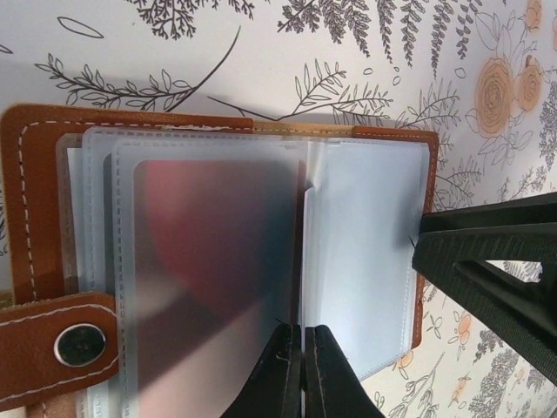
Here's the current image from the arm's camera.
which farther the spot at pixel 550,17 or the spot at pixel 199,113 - the spot at pixel 550,17
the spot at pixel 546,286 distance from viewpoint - 6.0 inches
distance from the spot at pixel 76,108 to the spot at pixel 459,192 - 6.8 inches
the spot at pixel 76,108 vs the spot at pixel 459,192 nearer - the spot at pixel 76,108
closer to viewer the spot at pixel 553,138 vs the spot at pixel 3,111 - the spot at pixel 3,111
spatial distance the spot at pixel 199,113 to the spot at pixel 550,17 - 8.9 inches
